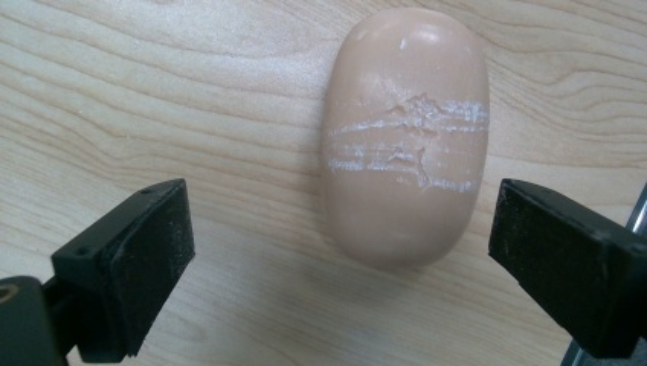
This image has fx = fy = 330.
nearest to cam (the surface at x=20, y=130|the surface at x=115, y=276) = surface at x=115, y=276
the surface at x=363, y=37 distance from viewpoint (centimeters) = 11.0
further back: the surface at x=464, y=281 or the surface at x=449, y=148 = surface at x=464, y=281
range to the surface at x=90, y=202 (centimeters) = 13.3
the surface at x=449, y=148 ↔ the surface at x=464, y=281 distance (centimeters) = 6.5
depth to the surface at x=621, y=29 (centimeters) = 13.3
